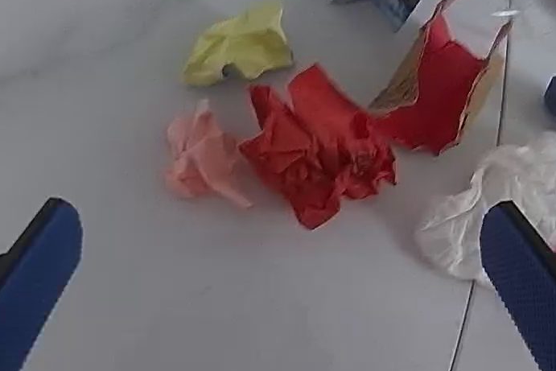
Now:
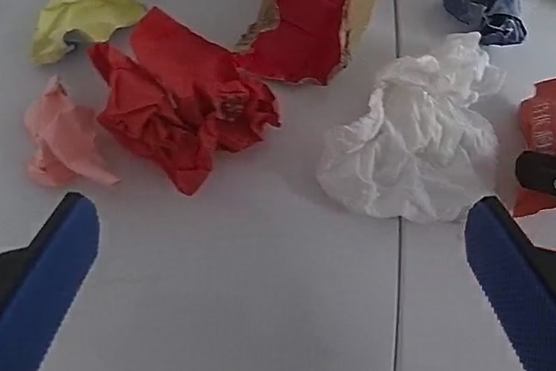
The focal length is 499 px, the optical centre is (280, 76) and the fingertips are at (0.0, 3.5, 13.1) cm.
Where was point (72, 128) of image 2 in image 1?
[218, 151]
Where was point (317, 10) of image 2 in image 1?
[438, 87]
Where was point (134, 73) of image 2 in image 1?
[290, 119]
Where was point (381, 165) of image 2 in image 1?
[469, 234]
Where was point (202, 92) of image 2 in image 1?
[343, 145]
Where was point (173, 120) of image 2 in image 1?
[315, 165]
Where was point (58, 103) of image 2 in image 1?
[207, 126]
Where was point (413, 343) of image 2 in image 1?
out of view
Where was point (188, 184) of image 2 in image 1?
[312, 221]
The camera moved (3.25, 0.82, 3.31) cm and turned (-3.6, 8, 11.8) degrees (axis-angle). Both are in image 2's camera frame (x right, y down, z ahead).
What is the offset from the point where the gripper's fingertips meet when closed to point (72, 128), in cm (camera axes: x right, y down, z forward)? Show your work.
Same point in image 1: (218, 151)
Lens distortion: too large to triangulate
Estimated depth ≈ 19.8 cm
Right of the camera ≈ -8.8 cm
Down from the camera ≈ 2.2 cm
From the fingertips = (right, down, depth) - fingertips = (-8.8, 2.2, 19.8) - (0.0, 3.5, 13.1) = (-8.8, -1.3, 6.7) cm
Would the fingertips close on that exact spot? no
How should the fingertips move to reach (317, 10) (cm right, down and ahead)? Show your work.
Same point in image 1: (438, 87)
Lens distortion: too large to triangulate
Estimated depth ≈ 23.0 cm
Right of the camera = (x - centre x) × depth / focal length = (317 - 280) × 23.0 / 499 = 1.7 cm
Down from the camera = (y - centre y) × depth / focal length = (10 - 76) × 23.0 / 499 = -3.0 cm
From the fingertips = (right, down, depth) - fingertips = (1.7, -3.0, 23.0) - (0.0, 3.5, 13.1) = (1.7, -6.5, 9.9) cm
Would the fingertips close on that exact spot? no
